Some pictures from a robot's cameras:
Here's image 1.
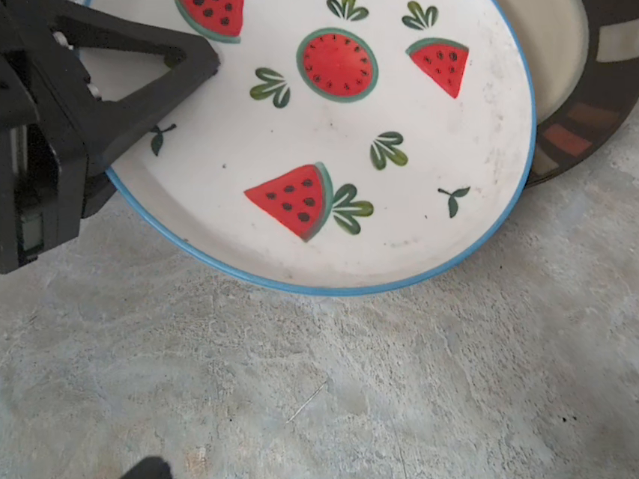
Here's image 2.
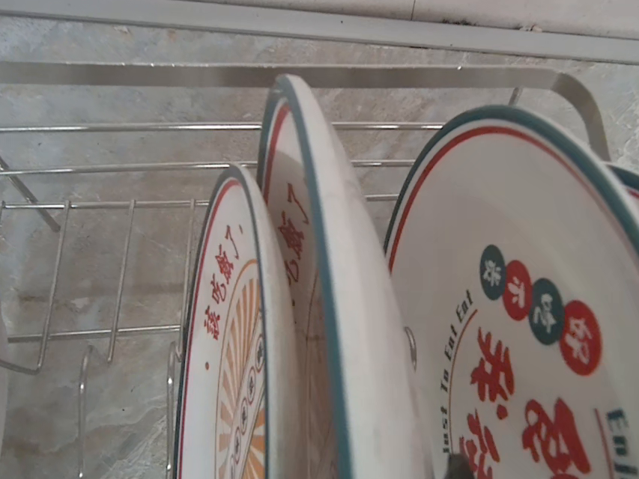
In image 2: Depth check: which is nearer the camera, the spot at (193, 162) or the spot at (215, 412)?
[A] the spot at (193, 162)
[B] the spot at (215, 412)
B
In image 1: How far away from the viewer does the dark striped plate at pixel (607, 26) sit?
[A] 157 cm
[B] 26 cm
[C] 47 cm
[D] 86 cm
B
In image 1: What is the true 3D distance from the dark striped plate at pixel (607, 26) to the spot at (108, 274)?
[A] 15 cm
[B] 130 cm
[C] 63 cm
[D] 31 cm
D
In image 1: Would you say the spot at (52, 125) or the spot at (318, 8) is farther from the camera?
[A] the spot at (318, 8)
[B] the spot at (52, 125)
A
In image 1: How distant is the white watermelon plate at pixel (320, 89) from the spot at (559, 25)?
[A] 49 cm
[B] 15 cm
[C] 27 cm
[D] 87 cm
B
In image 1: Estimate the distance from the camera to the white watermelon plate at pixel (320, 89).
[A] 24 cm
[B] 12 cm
A
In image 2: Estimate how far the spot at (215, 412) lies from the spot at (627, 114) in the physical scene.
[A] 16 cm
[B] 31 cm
B
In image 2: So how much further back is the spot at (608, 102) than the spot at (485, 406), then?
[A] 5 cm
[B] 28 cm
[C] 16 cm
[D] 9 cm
C
